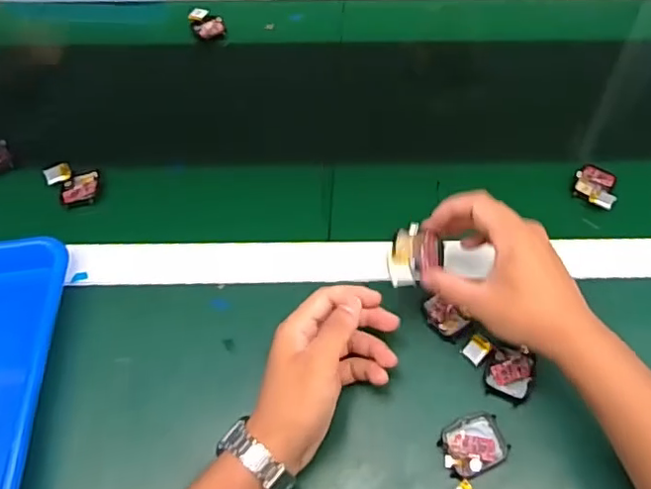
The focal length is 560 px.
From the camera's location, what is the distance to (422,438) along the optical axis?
1.472ft

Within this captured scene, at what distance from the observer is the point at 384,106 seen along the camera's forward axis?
1268 millimetres

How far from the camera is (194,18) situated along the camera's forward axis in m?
0.718

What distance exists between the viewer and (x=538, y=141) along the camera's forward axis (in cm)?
121.9

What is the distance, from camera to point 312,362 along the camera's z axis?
0.398 m

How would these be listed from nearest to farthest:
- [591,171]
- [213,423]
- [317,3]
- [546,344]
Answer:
[546,344] → [213,423] → [591,171] → [317,3]

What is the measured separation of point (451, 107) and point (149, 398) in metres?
0.991

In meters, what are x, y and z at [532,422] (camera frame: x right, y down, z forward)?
(0.162, 0.134, 0.439)

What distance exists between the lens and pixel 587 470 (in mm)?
416

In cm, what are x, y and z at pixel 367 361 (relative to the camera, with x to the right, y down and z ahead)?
(3.6, 8.8, 45.0)

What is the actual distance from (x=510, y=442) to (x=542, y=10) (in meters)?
0.892

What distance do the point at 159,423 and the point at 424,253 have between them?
0.243m

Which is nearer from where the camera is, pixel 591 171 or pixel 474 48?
pixel 591 171

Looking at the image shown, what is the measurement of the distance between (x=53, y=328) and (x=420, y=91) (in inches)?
38.09

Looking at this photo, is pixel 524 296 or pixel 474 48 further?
pixel 474 48

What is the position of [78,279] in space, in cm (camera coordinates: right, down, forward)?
(-21.6, 2.7, 54.2)

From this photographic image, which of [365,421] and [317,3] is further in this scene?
[317,3]

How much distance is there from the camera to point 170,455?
468 millimetres

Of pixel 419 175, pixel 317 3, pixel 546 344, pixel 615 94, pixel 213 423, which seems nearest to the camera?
pixel 546 344

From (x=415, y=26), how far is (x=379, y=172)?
635 mm

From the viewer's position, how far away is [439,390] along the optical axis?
0.460 m

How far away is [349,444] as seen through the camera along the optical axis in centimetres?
45.2

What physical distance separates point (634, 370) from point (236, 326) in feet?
1.023
